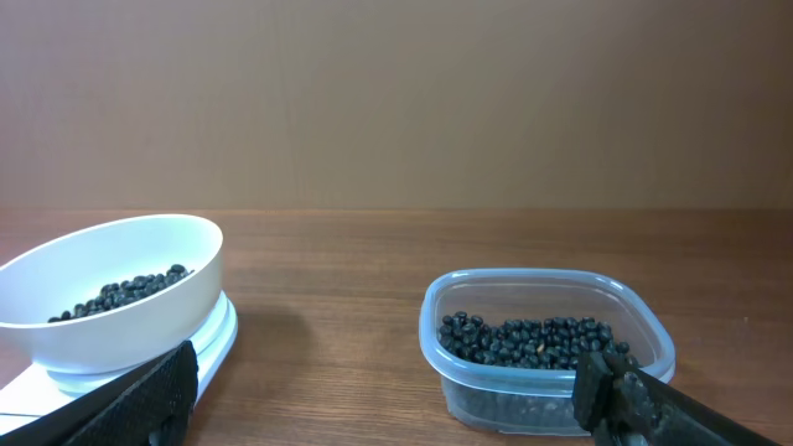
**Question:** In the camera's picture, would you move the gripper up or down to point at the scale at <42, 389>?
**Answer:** down

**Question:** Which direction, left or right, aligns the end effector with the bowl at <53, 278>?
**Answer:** left

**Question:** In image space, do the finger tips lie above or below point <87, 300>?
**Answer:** below

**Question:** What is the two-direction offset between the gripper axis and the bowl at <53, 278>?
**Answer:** left: 29.4 centimetres, down: 11.6 centimetres

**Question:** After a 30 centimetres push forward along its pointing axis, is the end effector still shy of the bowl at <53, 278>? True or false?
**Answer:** false

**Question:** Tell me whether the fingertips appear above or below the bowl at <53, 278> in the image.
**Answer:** below

